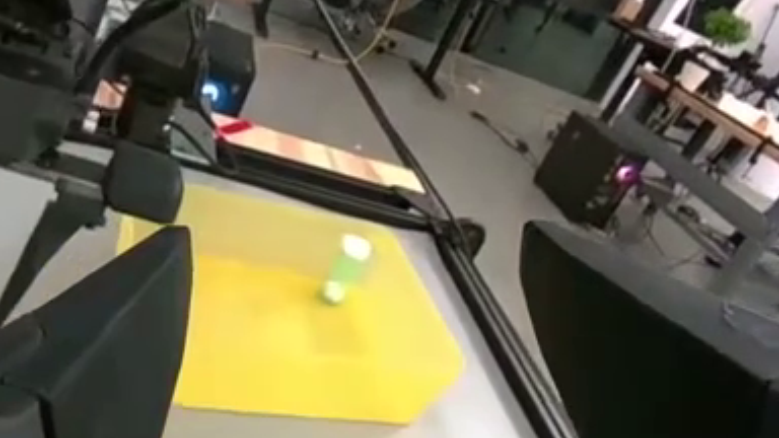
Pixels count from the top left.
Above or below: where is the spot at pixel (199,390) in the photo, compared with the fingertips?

In the photo, the spot at pixel (199,390) is below the fingertips.

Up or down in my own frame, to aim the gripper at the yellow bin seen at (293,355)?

Shift down.

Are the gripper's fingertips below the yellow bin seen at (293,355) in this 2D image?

No.

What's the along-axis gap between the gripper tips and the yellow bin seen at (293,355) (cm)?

Roughly 25.9 cm.

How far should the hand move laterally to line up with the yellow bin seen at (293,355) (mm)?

21 mm to the left or so.

